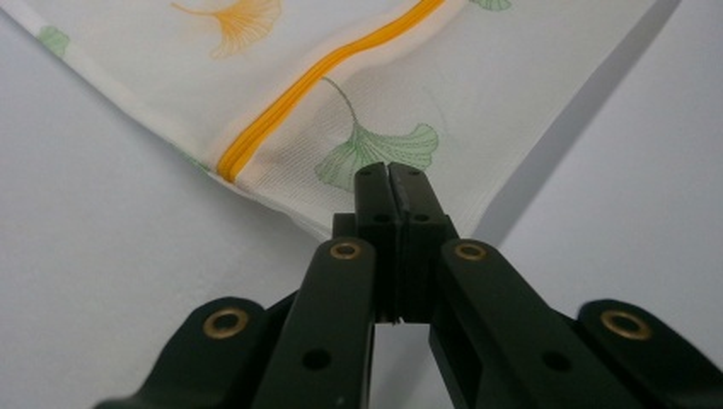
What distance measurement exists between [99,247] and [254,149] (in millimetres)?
74

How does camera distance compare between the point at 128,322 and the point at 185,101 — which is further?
the point at 185,101

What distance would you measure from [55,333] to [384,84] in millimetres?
170

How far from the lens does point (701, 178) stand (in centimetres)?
15.0

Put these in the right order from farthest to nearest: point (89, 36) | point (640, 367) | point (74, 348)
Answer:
point (89, 36), point (74, 348), point (640, 367)

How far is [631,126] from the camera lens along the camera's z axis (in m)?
0.162

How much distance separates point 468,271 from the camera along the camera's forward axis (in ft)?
0.228

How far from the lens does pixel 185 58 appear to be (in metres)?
0.185

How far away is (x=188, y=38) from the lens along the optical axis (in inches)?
7.52

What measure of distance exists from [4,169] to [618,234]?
26.4 cm

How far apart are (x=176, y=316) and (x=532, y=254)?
0.448 feet

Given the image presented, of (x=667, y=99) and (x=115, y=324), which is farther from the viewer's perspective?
(x=667, y=99)

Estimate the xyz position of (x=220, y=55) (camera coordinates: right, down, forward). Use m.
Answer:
(-0.071, -0.075, 0.186)

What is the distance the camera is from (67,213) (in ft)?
0.511

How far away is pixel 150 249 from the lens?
0.486 ft

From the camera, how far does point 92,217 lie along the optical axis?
6.10 inches

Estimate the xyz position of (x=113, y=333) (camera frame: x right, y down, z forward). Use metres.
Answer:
(-0.091, 0.047, 0.135)

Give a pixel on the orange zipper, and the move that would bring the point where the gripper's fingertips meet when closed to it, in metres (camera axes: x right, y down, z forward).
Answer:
[324, 72], offset (-0.028, -0.065, 0.066)
